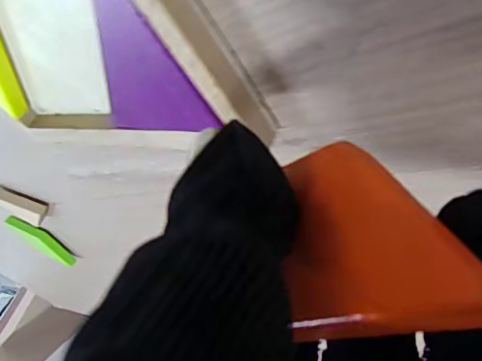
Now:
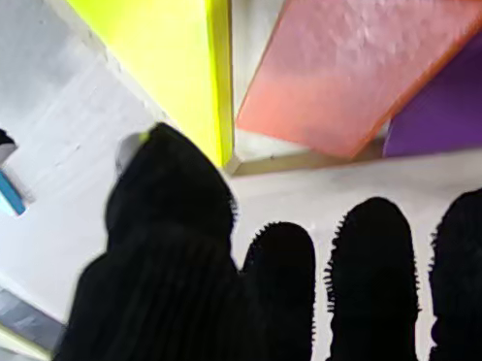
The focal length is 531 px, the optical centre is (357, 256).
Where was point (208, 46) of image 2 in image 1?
out of view
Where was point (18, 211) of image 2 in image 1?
out of view
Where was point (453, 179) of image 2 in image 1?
[168, 146]
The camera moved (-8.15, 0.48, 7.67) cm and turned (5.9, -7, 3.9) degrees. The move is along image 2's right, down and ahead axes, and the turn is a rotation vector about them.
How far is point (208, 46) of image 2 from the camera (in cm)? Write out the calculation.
Match in image 1: out of view, so can't triangulate
Depth ~ 14.1 cm
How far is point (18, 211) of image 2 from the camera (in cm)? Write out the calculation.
Match in image 1: out of view, so can't triangulate
Depth ~ 37.5 cm
